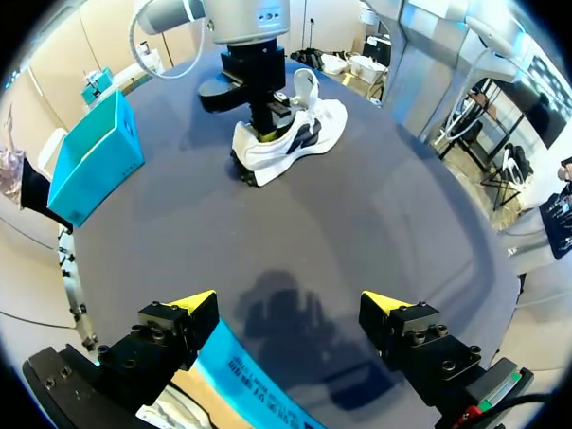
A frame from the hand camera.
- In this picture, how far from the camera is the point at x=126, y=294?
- Around 11.3 in.
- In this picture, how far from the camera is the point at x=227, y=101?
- Around 8.1 in.
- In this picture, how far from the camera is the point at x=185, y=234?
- Around 13.4 in.
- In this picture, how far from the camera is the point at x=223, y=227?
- Around 13.6 in.
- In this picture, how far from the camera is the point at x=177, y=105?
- Around 20.4 in.
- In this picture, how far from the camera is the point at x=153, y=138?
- Around 17.9 in.
